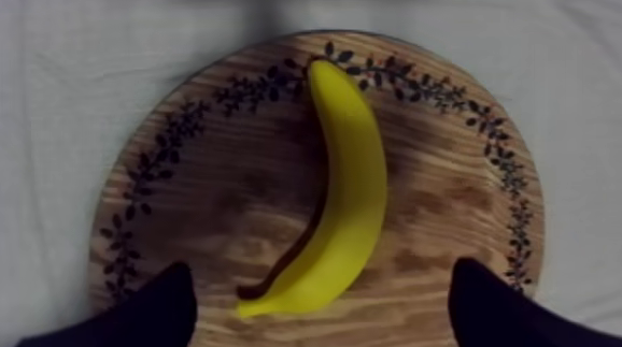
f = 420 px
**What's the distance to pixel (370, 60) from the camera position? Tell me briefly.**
The camera is separated from pixel (370, 60) by 225 millimeters.

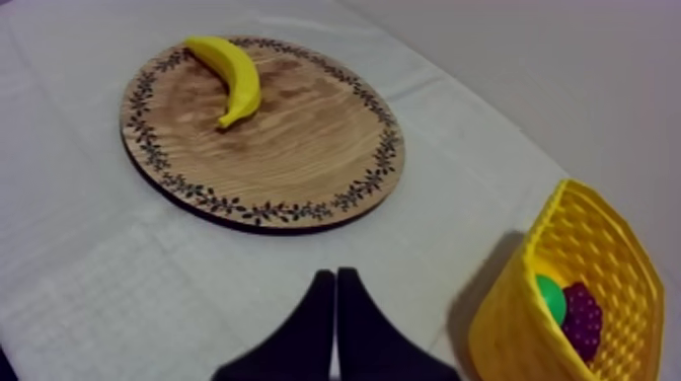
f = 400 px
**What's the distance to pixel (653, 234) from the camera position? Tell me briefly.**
The camera is separated from pixel (653, 234) by 527 millimeters.

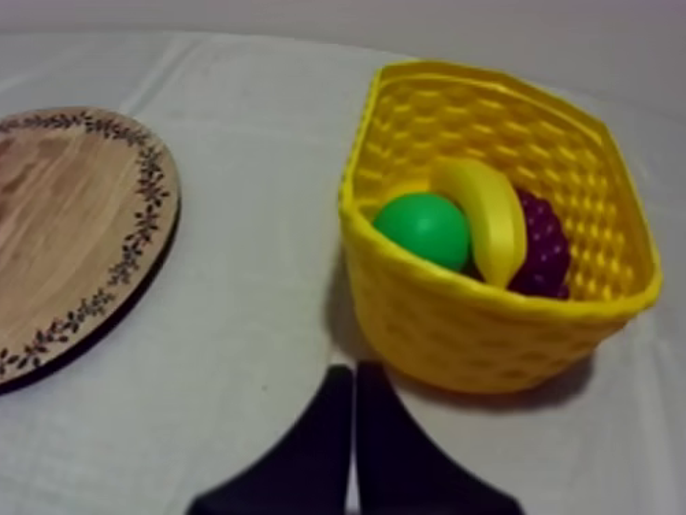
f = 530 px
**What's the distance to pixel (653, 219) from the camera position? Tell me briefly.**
The camera is separated from pixel (653, 219) by 440 millimeters.

